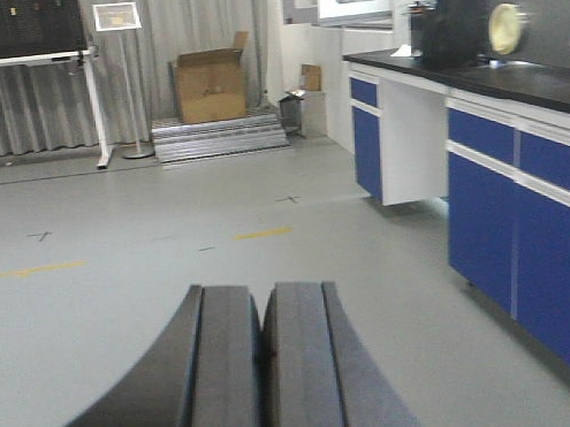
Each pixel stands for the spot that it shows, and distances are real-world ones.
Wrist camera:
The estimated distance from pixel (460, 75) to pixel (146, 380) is 6.1 feet.
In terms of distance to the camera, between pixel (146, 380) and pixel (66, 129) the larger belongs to pixel (66, 129).
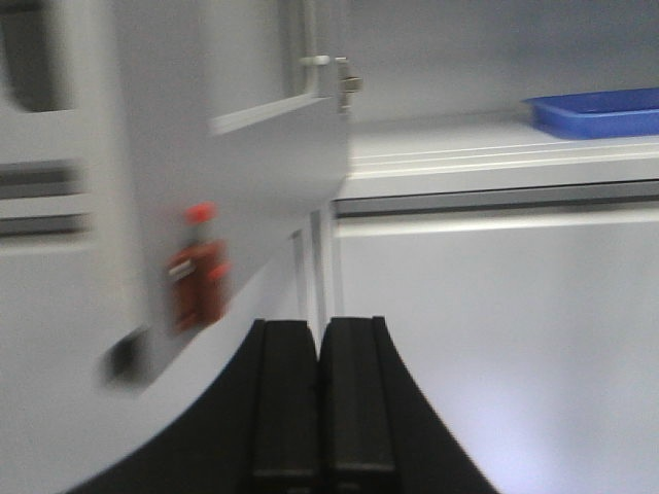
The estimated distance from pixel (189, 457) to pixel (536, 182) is 1.9 feet.
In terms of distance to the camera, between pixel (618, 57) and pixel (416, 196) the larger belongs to pixel (618, 57).
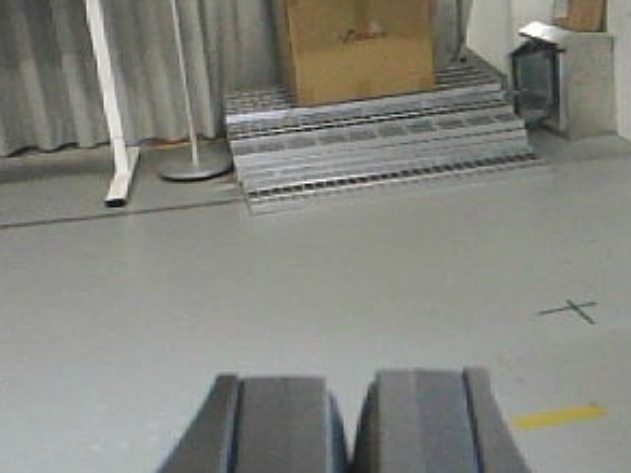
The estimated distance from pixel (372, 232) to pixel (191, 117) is 3.5 feet.
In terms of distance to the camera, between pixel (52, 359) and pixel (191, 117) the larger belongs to pixel (191, 117).
